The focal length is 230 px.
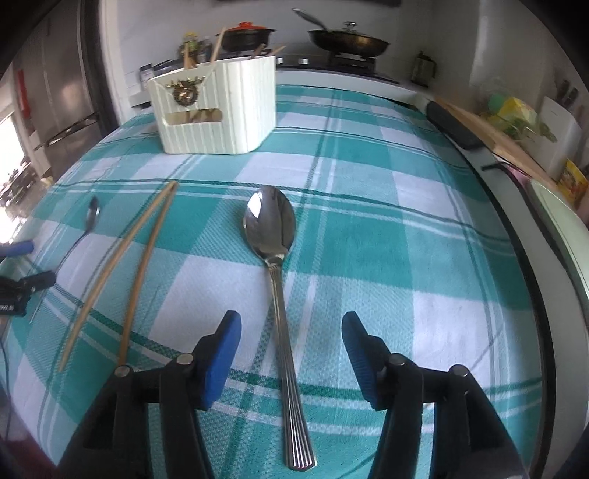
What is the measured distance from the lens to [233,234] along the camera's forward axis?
186 millimetres

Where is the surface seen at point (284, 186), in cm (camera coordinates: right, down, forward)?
(-0.7, -7.0, 22.6)

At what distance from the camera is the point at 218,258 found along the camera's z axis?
0.558 feet

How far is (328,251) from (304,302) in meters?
0.047

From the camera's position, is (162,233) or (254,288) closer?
(254,288)

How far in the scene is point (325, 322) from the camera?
0.140m

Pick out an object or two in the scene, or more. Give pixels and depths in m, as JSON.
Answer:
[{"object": "ribbed spoon", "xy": [276, 265], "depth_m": 0.164}, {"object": "white holder", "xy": [218, 107], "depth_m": 0.217}, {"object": "checked tablecloth", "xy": [423, 229], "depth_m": 0.192}]

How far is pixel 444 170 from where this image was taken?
0.271 meters

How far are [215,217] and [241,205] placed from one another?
2.8 cm

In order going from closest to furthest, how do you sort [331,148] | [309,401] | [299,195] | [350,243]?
[309,401], [350,243], [299,195], [331,148]

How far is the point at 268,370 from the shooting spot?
12.1 cm

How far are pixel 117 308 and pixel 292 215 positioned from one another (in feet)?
0.536

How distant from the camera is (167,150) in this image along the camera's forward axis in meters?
0.280

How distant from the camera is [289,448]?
0.089m

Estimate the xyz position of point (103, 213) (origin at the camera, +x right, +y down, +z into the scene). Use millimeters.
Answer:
(-234, -51, 208)

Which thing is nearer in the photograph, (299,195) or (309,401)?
(309,401)

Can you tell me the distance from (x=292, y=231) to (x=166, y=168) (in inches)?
8.39

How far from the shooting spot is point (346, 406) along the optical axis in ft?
0.349
